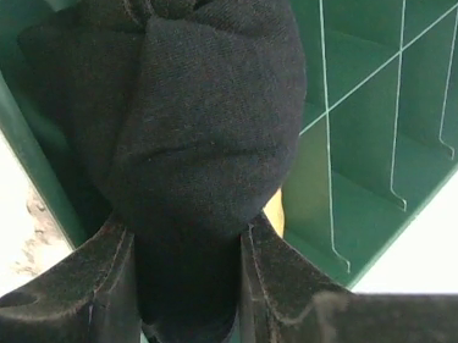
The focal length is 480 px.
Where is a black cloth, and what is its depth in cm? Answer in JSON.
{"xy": [170, 76], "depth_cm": 9.6}
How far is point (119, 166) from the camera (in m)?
0.106
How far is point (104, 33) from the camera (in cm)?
10.2
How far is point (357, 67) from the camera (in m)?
0.246
